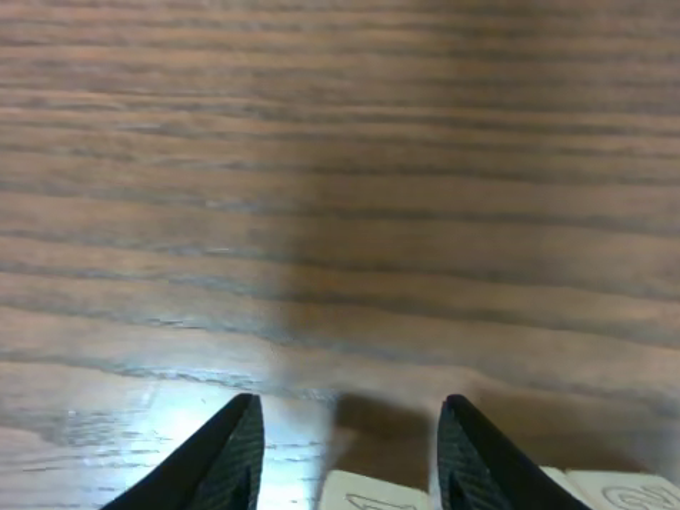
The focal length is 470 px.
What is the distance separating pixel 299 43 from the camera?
12.9 centimetres

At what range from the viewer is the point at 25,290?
0.128 meters

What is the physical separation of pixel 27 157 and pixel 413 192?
10.7 centimetres

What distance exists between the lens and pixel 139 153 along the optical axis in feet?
0.421

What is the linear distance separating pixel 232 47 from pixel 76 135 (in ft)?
0.162

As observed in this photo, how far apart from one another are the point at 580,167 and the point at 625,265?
31 millimetres

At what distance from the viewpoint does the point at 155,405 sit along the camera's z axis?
0.425 feet

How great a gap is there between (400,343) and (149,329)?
0.070 metres

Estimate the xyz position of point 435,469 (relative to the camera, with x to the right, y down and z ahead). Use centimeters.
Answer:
(2.7, 6.1, 13.0)

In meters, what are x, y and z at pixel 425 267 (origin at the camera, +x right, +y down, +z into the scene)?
(0.024, 0.004, 0.129)

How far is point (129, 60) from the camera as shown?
0.422 ft

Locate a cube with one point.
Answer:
[372,499]

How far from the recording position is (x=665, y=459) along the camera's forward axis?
0.132 metres

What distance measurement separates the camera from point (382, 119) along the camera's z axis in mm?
129

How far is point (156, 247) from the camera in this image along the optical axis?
0.422 feet
